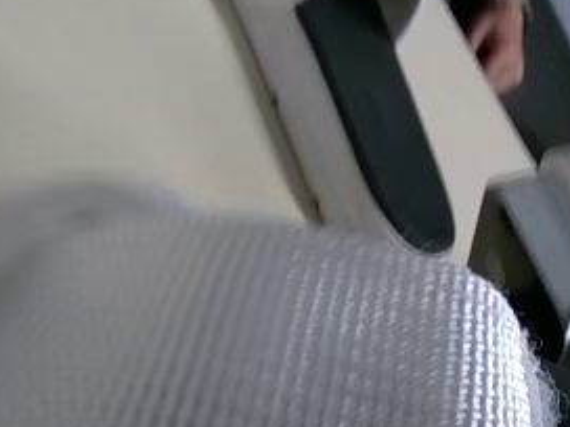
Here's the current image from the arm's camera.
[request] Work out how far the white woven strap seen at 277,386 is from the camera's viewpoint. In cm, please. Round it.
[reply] About 6 centimetres from the camera.
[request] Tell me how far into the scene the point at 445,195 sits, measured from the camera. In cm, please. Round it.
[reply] Looks like 39 centimetres.
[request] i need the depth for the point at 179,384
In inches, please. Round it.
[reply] That's 2 inches.
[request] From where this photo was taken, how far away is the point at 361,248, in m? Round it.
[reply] Maybe 0.07 metres.
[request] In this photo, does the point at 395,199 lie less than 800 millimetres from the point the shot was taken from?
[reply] yes
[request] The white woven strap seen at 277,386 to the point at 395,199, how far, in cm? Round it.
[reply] About 29 centimetres apart.
